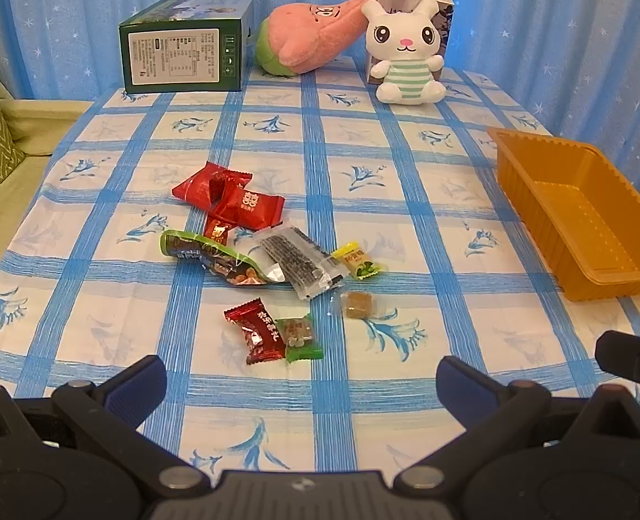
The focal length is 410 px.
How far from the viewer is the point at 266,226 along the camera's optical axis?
395 mm

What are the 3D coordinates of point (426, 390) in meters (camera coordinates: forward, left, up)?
(0.296, -0.081, -0.099)

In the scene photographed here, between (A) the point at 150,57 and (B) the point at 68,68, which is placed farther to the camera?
(B) the point at 68,68

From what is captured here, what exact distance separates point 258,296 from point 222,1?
62.1 centimetres

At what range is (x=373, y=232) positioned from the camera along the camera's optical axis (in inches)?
16.42

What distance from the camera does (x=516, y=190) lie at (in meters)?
0.451

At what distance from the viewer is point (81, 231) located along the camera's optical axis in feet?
1.230

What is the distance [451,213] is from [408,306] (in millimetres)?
155

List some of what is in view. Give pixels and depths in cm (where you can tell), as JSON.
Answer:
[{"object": "pink plush", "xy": [314, 34], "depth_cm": 62.5}, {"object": "clear packet", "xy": [302, 258]}, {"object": "white rabbit plush", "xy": [405, 53], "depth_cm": 58.1}, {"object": "green-edged packet", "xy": [214, 258], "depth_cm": 33.6}, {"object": "green candy", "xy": [301, 338], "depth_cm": 30.3}, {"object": "yellow candy", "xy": [358, 260], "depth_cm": 37.0}]

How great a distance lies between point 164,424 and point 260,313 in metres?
0.112

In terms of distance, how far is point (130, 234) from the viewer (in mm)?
379

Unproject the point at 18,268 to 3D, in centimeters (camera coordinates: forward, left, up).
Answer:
(32.8, 29.5, -0.8)

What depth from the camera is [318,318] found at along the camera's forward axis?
0.336 m

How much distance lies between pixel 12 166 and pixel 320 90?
3.187 ft

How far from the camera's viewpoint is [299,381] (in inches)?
11.54

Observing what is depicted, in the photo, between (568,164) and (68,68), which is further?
(68,68)

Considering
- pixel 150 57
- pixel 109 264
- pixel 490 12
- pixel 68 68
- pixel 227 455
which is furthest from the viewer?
pixel 68 68

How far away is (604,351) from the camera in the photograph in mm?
152
